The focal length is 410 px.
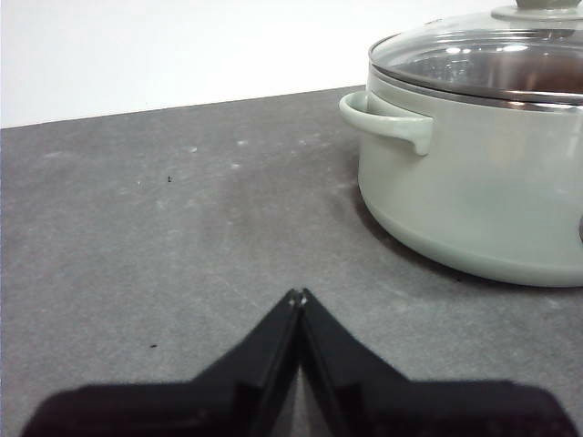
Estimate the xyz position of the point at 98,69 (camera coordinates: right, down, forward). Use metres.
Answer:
(-0.317, -0.238, 0.662)

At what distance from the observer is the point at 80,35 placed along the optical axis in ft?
2.07

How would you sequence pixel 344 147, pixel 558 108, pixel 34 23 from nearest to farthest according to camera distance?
pixel 558 108, pixel 344 147, pixel 34 23

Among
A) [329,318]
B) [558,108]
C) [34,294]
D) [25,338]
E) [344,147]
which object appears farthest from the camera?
[344,147]

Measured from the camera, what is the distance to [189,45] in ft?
2.22

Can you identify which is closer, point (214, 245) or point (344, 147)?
point (214, 245)

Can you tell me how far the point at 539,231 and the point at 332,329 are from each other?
0.653 ft

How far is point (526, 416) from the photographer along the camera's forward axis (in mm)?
52

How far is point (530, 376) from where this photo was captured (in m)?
0.24

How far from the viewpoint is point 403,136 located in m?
0.25

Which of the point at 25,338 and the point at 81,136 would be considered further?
the point at 81,136

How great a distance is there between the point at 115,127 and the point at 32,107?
0.16 m

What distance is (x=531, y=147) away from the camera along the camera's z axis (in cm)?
22.6

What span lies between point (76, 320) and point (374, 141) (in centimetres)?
24.8

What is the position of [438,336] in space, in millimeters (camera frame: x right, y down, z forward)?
(89, 74, 263)

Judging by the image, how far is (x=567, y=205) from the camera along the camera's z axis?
23.4 cm

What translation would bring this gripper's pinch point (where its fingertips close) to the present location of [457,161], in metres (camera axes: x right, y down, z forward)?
(0.097, -0.062, 0.119)

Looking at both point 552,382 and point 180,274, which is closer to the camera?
point 552,382

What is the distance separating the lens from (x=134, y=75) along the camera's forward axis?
0.68 m

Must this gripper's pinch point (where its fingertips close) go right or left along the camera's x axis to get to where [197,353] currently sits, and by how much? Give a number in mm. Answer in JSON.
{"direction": "left", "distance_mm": 63}

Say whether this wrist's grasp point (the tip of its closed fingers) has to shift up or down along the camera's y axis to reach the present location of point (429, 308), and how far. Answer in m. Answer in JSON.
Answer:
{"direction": "down", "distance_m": 0.034}

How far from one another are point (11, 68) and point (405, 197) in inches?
25.60

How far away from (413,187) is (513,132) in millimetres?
73

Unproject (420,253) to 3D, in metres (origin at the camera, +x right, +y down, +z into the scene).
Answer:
(0.093, 0.026, 0.314)

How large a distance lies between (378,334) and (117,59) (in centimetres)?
61.5

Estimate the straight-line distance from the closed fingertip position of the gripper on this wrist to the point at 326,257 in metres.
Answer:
0.20

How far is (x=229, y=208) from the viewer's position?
16.19 inches
